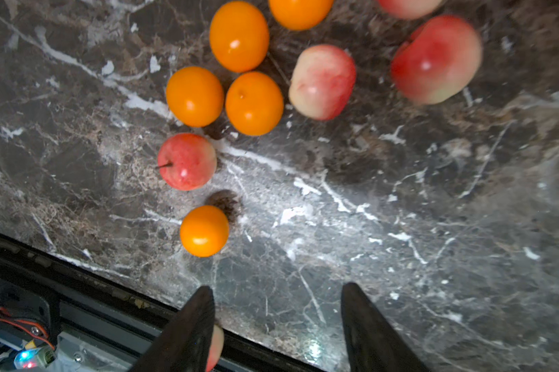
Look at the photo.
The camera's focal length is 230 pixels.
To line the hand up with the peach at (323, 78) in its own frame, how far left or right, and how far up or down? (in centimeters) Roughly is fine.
You'd move 2 cm right and 7 cm up.
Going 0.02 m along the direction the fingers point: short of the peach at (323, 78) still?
yes
